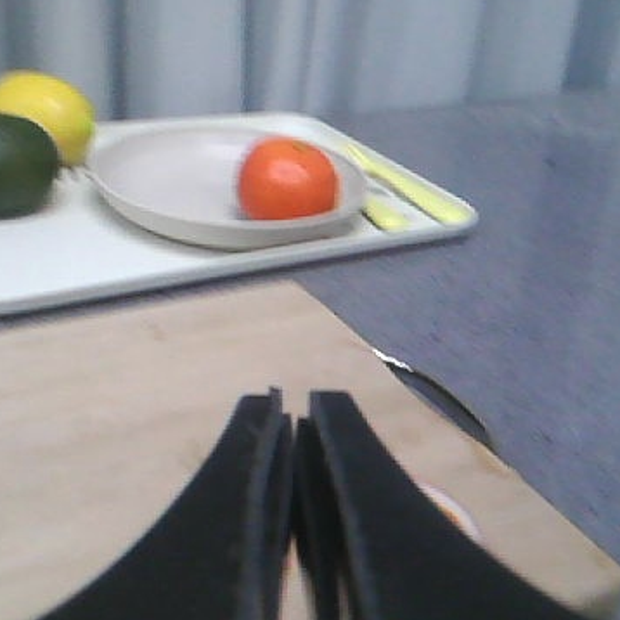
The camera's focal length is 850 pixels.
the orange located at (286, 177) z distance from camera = 54.6cm.
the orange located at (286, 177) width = 6.5cm.
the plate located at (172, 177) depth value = 66.2cm.
